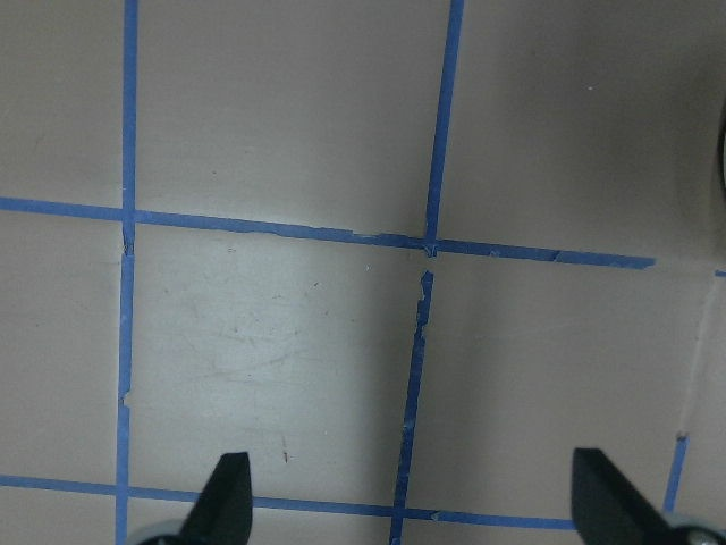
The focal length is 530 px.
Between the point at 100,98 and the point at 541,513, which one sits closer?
the point at 100,98

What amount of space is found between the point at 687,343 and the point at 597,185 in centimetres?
15.8

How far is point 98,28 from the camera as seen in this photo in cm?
39.1

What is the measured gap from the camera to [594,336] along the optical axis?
441 millimetres

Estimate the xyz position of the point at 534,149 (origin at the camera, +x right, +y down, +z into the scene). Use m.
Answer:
(0.133, -0.098, 0.413)

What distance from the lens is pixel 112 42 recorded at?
0.393m

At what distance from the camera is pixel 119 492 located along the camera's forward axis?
0.457m

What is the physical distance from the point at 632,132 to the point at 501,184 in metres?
0.109

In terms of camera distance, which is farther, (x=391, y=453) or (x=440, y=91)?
(x=391, y=453)

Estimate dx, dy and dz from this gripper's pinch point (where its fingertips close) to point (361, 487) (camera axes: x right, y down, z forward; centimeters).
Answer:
(-1.7, 12.9, 30.1)

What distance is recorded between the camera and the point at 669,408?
0.454 metres

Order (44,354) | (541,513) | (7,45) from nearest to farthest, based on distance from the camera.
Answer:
(7,45) → (44,354) → (541,513)

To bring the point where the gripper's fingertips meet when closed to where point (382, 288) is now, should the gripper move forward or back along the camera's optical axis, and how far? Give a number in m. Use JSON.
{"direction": "forward", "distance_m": 0.270}

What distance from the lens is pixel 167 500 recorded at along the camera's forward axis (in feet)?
1.508

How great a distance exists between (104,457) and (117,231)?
196 mm

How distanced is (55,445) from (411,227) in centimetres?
35.5

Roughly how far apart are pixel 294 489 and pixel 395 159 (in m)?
0.295

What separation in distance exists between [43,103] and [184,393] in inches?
9.92

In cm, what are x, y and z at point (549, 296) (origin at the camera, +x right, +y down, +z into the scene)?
(15.2, 1.8, 43.5)

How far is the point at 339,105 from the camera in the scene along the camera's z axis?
405 mm

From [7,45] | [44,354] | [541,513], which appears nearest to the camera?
[7,45]

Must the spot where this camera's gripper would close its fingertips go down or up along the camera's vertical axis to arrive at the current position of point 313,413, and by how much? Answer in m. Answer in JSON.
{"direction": "down", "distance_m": 0.061}

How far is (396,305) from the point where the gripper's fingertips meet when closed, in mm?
275

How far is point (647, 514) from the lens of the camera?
4.36 inches

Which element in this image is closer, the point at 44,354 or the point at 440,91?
the point at 440,91

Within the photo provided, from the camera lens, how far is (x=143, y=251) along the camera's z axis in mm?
421

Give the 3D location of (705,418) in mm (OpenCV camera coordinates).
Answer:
(295, 125, 457)
